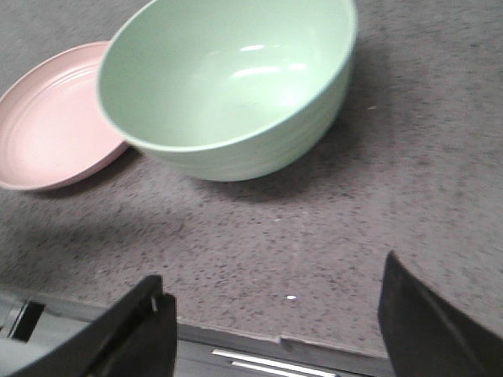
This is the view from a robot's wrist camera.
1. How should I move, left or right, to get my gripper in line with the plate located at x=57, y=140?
Left
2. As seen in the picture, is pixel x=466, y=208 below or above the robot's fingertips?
Above
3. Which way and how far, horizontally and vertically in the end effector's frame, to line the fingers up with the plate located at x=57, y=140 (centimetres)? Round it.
Left 22 cm, down 4 cm
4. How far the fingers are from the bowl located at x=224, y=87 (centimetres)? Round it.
Roughly 31 cm
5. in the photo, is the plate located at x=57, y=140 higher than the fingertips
Yes
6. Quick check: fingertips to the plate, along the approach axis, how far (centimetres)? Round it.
Roughly 32 cm
